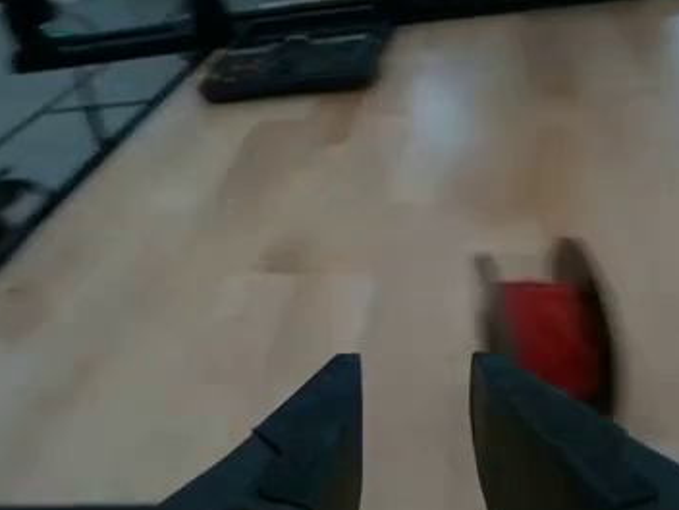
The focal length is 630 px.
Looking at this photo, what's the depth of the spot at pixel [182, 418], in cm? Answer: Estimated at 27.0 cm.
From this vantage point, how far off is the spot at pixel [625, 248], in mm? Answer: Roughly 312 mm.
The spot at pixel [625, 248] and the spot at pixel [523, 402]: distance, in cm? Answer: My estimate is 26.0 cm.
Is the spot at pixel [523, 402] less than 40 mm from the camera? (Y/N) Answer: N
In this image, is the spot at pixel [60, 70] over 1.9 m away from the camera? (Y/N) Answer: N
